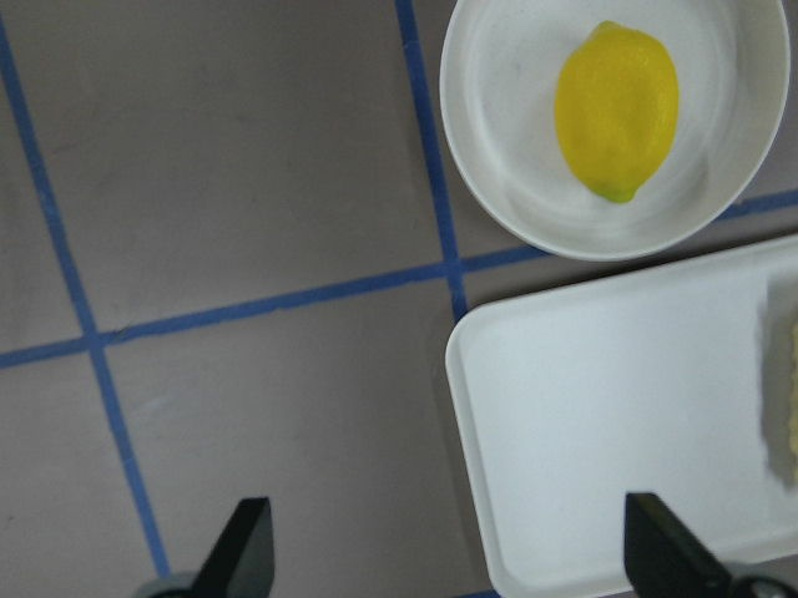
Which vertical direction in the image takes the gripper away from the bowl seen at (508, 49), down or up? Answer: Down
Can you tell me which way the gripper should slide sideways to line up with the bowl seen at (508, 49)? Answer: Right
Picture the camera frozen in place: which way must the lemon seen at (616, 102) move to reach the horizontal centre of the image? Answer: Left
